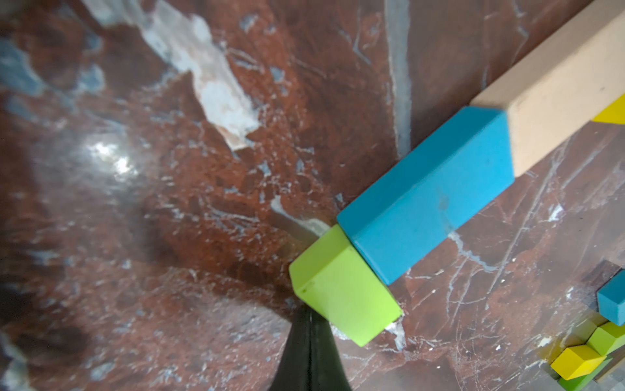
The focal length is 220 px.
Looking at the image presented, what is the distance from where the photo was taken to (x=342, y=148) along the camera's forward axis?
71mm

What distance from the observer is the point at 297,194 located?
2.86 inches

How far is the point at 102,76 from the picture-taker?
0.048m

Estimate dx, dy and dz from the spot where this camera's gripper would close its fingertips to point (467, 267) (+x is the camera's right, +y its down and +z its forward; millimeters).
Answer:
(86, -13, 25)

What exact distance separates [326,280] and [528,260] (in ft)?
0.479

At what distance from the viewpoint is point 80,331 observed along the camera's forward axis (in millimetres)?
70

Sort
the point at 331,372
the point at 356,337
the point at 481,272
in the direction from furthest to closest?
the point at 481,272
the point at 356,337
the point at 331,372

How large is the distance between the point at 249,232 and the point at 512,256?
15.2 cm

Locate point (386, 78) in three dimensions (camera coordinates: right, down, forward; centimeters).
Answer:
(2.3, -3.3, 6.6)

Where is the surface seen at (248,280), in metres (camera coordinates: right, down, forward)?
(-0.023, 0.030, 0.081)

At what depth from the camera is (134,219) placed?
6.1cm

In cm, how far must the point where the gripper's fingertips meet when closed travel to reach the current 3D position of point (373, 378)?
8.2

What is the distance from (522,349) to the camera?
0.660 ft

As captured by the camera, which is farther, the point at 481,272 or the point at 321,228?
the point at 481,272

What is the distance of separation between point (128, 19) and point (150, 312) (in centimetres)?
7.9

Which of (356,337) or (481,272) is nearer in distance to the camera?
(356,337)

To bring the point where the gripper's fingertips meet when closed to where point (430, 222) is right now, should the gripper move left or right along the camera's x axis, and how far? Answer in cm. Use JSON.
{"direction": "right", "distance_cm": 4.1}

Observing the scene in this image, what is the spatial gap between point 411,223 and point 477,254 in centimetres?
7.6

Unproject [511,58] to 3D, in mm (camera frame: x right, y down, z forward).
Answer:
(69, -44, 76)

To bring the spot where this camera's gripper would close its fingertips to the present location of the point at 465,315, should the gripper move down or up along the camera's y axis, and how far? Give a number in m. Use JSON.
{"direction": "down", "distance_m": 0.023}

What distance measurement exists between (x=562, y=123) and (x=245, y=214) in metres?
0.111

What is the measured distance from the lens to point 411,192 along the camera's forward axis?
0.068m

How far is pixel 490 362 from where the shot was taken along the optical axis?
0.190 metres

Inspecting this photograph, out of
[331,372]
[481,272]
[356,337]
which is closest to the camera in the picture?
[331,372]

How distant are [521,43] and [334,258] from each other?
94 mm

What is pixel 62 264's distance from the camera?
0.060 m
